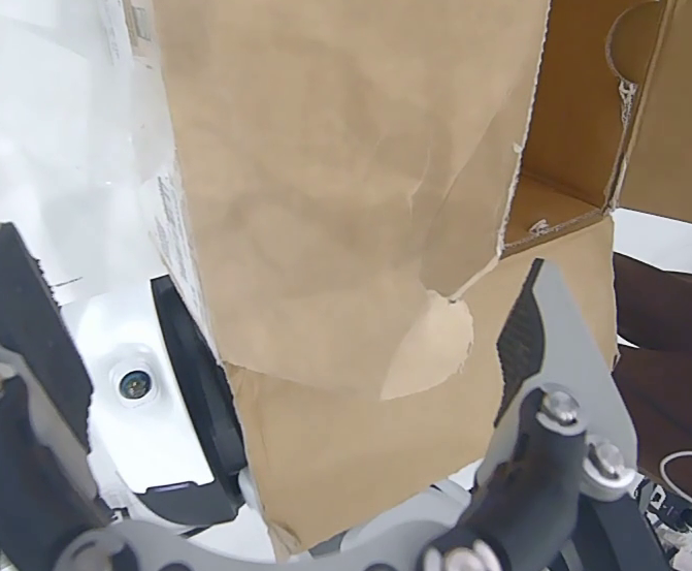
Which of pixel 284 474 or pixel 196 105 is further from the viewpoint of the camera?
pixel 284 474

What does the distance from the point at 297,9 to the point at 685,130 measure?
305mm

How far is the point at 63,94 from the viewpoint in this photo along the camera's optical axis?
0.278 metres

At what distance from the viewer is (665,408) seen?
34.61 inches

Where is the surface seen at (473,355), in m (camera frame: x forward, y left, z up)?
(0.312, -0.076, -0.041)

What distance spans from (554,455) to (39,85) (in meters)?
0.323

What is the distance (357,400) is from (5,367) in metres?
0.213

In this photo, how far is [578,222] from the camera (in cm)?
35.0

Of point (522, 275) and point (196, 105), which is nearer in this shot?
point (196, 105)

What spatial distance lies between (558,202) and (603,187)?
3.1 centimetres

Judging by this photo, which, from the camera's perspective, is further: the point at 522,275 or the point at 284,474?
the point at 522,275

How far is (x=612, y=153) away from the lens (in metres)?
0.349

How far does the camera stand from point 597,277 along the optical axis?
14.54 inches

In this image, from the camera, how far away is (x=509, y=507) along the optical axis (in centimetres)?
7.5

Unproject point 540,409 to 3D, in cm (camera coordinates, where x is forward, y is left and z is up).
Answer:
(9.3, -3.4, -2.2)

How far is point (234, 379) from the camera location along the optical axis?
247 mm

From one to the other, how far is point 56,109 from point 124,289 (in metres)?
0.144

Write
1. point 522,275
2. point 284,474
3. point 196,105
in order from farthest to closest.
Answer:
point 522,275 > point 284,474 > point 196,105

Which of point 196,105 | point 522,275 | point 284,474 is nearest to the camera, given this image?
point 196,105

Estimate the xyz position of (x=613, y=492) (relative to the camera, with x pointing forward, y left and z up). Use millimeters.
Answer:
(87, -43, -33)

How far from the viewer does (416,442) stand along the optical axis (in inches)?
12.01

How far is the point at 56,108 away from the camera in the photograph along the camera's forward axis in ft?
0.919

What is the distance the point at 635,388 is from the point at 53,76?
990 mm
